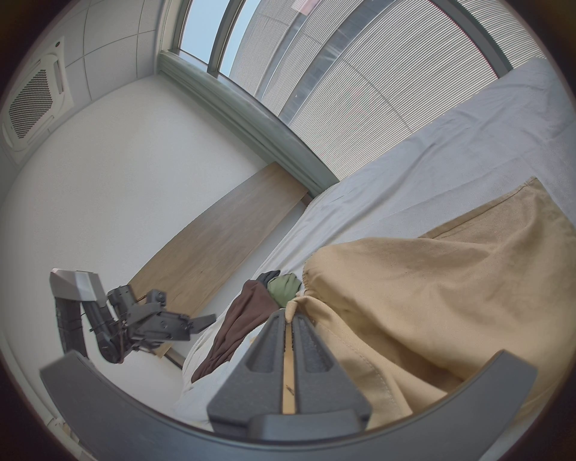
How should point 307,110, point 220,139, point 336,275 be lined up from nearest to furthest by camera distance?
point 336,275
point 307,110
point 220,139

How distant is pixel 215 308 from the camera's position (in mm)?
739

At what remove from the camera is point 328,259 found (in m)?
0.233

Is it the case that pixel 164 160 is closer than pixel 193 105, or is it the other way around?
pixel 164 160

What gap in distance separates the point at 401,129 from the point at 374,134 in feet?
0.561

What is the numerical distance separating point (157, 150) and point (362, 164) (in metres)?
1.492

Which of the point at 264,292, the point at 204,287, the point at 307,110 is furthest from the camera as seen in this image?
the point at 307,110

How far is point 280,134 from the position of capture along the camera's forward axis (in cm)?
103.4

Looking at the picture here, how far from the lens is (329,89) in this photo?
770 mm

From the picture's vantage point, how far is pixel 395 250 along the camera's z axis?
0.166 meters

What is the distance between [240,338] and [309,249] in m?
0.341

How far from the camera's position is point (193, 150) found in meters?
1.006

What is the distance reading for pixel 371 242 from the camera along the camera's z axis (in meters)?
0.212

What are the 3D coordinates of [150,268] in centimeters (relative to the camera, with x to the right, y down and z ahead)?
(-73.3, 20.3, 64.9)

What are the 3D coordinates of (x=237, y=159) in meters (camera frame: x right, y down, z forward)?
(-0.406, -0.582, 1.163)

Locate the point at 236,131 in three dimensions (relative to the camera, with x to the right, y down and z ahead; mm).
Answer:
(-448, -878, 1197)

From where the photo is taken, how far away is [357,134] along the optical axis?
0.852 m

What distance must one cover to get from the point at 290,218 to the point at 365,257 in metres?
0.981

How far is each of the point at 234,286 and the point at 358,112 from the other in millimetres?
1279

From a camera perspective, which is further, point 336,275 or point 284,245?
point 284,245

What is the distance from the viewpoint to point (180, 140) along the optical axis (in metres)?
0.973

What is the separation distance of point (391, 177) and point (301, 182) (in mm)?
873
